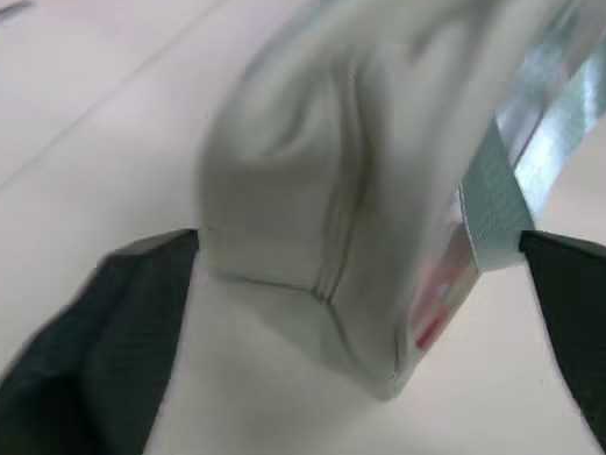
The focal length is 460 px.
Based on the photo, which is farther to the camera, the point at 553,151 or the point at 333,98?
the point at 553,151

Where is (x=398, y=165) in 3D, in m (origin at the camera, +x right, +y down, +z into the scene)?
(0.018, -0.012, 0.085)

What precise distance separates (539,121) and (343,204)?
0.09m

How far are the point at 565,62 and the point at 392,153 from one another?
101mm

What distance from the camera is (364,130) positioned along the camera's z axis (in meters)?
0.09

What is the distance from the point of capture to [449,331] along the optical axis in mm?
185

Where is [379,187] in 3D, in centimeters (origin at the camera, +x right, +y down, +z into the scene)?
(1.5, -0.8, 8.9)

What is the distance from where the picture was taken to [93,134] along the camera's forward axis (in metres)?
0.30

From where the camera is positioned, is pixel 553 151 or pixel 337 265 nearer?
pixel 337 265

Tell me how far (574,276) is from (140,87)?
304mm

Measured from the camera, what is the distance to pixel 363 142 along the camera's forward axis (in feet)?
0.29

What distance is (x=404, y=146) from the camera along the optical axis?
8.5cm

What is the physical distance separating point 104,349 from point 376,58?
0.07 metres

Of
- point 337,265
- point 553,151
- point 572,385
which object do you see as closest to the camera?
point 572,385

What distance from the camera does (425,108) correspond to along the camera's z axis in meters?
0.09

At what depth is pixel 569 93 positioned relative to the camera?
15.2 centimetres

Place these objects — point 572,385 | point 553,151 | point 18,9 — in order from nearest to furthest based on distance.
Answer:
point 572,385
point 553,151
point 18,9

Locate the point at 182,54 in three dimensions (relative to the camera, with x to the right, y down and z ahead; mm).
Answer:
(-87, -125, 330)

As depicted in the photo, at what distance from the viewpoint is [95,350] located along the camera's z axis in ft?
0.20

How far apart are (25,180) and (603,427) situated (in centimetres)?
31.2

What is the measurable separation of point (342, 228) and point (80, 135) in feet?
0.84

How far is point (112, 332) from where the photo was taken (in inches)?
2.50
